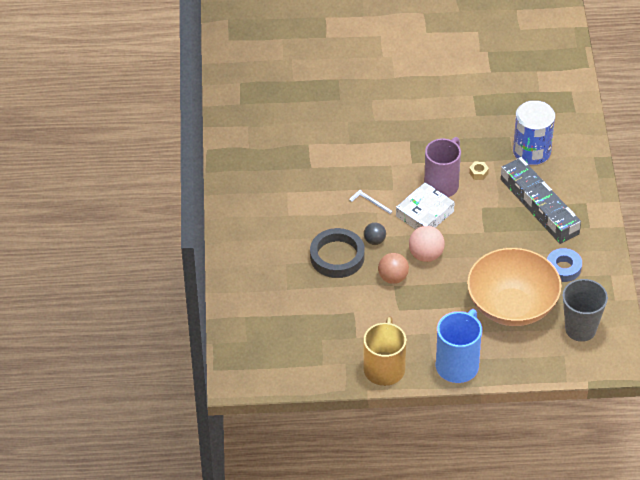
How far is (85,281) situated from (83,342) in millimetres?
184

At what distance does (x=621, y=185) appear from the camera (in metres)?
5.33

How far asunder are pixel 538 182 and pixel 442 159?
190 mm

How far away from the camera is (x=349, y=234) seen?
403.3 centimetres

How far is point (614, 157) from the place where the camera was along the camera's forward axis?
5393 millimetres

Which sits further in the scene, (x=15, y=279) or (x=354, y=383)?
(x=15, y=279)

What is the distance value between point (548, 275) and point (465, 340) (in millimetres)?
213

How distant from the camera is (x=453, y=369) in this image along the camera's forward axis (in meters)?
3.81

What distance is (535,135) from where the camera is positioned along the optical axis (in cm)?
410.4

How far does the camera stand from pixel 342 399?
3817 millimetres

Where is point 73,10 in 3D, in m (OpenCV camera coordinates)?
(-0.658, -0.613, 5.754)

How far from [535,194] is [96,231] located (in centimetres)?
151.8

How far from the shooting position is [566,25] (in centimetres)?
442.2

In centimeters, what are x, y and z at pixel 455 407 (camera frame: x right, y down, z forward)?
(30.8, 38.1, 490.2)

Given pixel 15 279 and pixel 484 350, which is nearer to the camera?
pixel 484 350

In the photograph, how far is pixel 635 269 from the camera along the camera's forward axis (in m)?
5.16
